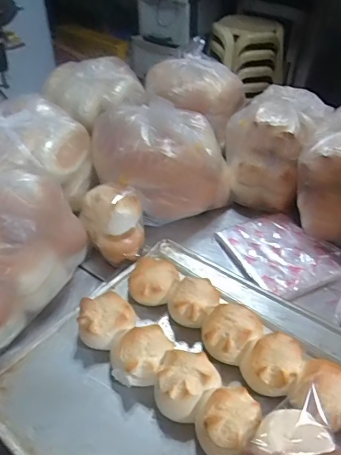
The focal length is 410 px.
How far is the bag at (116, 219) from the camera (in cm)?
69.2
